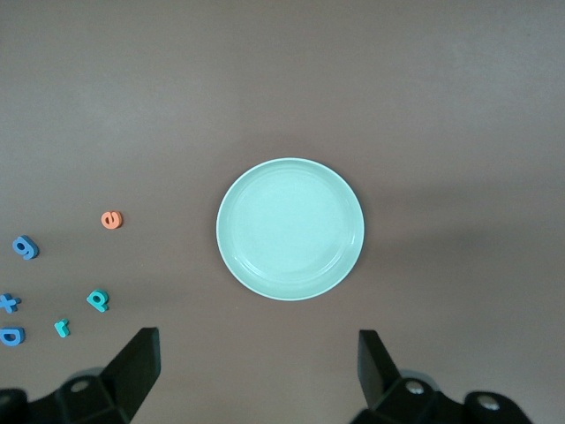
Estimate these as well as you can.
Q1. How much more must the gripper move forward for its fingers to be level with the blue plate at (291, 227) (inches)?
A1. Around 12.6in.

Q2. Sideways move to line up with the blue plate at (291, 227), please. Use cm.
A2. Right: 2.4cm.

